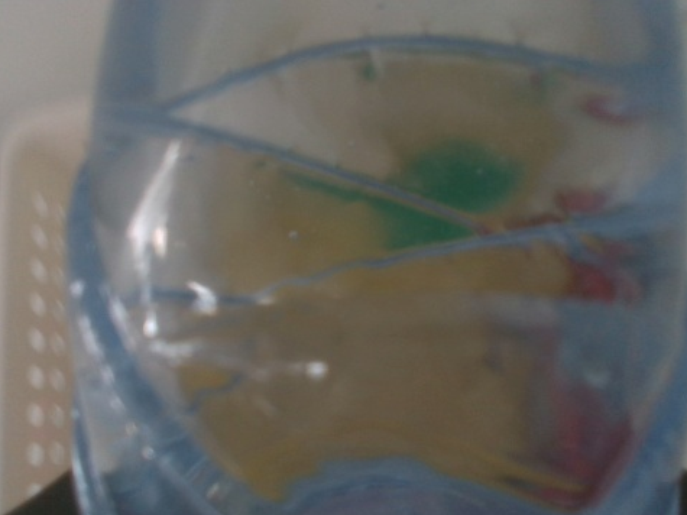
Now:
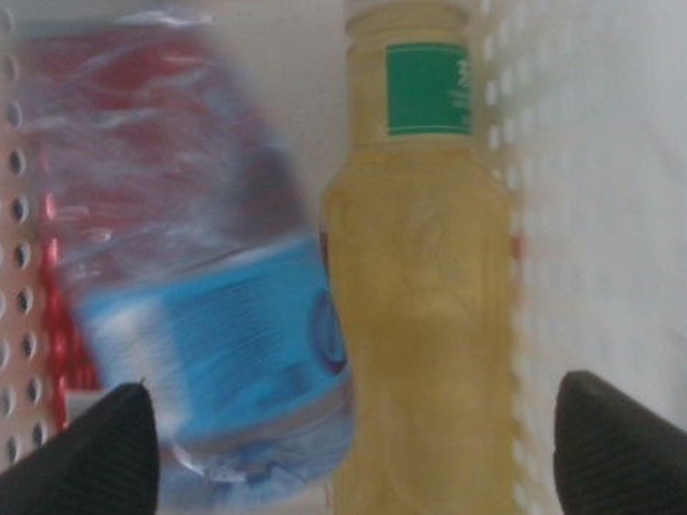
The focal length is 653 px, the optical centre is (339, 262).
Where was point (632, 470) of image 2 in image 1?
on the gripper
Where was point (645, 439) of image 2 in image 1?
on the gripper
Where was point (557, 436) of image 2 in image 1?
on the gripper
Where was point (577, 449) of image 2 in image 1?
on the gripper
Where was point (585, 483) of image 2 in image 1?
on the gripper
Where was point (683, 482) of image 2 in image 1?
on the gripper
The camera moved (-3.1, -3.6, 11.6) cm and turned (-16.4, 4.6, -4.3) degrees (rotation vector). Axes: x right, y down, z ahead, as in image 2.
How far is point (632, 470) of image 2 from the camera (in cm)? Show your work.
Match in image 1: it moves with the camera, so can't triangulate
Depth ≈ 9.1 cm
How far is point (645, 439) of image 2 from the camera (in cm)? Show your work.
Match in image 1: it moves with the camera, so can't triangulate
Depth ≈ 8.9 cm
